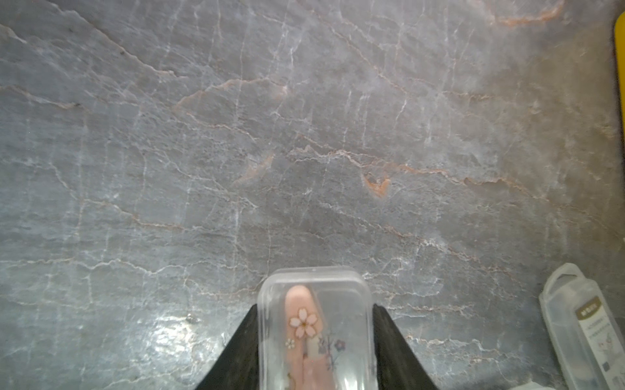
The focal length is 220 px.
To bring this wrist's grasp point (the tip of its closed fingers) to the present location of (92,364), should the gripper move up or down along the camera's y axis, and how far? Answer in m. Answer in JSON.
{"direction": "down", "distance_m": 0.028}

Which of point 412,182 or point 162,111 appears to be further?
point 412,182

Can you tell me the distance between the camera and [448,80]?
0.152 meters

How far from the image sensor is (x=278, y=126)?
0.127 metres

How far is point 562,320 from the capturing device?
0.154m

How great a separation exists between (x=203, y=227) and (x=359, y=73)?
126 mm

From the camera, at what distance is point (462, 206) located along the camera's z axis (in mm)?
154

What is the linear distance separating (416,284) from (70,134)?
0.208 m

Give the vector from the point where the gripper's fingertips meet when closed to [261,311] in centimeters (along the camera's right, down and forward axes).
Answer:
(-2.5, -0.2, 0.0)

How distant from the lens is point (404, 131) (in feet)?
0.474

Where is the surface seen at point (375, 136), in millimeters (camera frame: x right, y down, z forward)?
(37, -33, 140)

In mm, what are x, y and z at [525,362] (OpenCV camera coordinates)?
(157, 121, 165)

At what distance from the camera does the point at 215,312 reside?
11.9cm

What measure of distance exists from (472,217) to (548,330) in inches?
3.97

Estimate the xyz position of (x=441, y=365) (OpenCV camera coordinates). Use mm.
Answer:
(84, 111, 149)

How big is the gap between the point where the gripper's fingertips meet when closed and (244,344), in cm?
3.1

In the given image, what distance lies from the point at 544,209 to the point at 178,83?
265mm

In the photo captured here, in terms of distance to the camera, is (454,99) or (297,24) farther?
(454,99)

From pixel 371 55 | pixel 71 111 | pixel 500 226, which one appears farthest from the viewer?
pixel 500 226

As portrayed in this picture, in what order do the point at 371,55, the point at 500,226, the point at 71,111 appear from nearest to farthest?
the point at 71,111, the point at 371,55, the point at 500,226

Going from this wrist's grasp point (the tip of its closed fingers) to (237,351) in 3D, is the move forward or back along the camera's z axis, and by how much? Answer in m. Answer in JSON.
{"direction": "back", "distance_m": 0.020}

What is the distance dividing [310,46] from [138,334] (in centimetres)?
17.5

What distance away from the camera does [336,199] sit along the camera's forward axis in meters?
0.135

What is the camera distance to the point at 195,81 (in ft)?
0.388

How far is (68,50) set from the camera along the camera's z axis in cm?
10.6

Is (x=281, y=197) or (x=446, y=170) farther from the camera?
(x=446, y=170)
